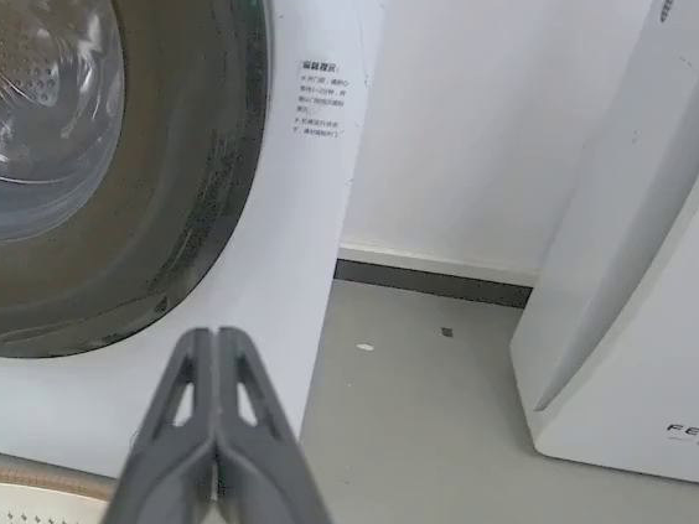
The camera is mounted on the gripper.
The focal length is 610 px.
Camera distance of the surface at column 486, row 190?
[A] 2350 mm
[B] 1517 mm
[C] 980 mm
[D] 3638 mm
C
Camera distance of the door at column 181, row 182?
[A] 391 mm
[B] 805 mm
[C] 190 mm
A
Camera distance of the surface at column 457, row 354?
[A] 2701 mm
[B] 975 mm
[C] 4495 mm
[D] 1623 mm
B
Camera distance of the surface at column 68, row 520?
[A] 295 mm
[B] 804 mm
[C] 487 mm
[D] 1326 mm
C
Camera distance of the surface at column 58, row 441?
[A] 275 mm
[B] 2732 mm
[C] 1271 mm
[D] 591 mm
D
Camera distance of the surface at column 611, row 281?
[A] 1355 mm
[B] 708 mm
B
